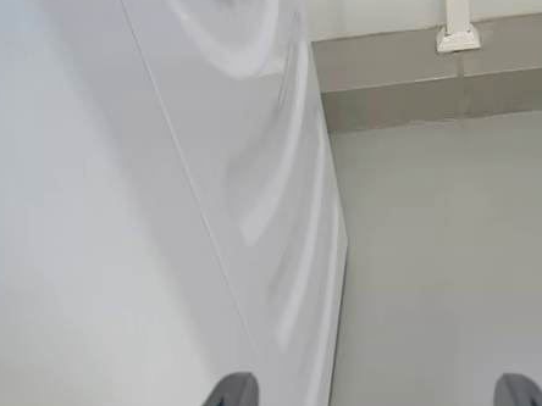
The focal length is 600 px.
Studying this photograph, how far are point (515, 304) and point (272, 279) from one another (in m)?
0.347

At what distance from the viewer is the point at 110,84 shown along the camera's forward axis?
0.247 metres

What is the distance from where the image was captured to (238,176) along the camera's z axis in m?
0.378

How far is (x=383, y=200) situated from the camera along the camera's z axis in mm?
873

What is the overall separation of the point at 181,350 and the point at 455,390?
355 millimetres

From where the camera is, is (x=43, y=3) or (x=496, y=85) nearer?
(x=43, y=3)

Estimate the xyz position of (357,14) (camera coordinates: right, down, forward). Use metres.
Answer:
(0.161, -0.340, 1.192)

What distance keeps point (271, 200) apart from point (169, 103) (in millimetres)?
164

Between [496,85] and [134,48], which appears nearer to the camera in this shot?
[134,48]

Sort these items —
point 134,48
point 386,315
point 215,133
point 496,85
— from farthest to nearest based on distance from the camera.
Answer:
point 496,85 → point 386,315 → point 215,133 → point 134,48

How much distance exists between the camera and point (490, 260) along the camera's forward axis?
2.313 feet

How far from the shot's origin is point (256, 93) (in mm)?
439

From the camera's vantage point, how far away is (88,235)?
0.873ft

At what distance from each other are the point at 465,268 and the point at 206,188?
1.546ft

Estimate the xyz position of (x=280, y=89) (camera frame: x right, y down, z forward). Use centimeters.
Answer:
(0.8, -8.6, 50.6)

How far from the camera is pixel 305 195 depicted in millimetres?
557

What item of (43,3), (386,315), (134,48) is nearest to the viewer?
(43,3)

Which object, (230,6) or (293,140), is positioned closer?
(230,6)

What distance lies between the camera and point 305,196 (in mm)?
556

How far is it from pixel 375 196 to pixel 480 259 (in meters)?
0.213

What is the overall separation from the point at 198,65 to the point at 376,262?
0.468 m

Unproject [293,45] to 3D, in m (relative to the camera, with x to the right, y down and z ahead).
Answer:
(0.022, -0.135, 0.575)

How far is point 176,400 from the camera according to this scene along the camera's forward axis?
12.62 inches
